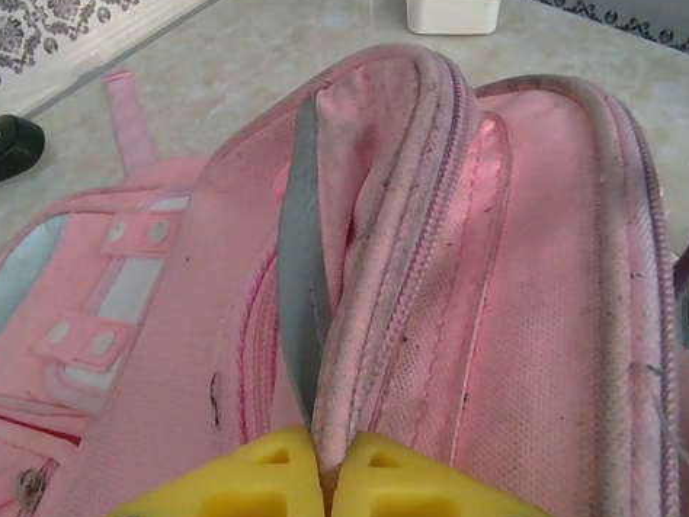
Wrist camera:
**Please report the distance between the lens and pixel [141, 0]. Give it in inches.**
Roughly 21.6 in

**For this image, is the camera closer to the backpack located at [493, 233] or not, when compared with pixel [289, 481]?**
No

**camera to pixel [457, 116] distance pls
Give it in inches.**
Roughly 4.5 in

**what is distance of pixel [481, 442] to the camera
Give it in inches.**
Roughly 3.8 in

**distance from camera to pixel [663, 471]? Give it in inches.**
Roughly 3.3 in

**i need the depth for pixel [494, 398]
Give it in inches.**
Roughly 3.9 in

